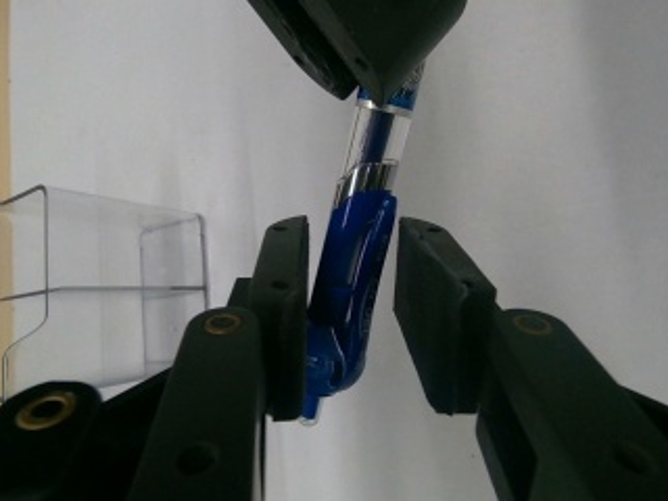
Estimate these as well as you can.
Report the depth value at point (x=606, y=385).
5.9 cm
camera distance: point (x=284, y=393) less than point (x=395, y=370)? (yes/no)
yes
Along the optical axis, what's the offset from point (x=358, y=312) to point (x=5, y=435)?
-3.8 cm
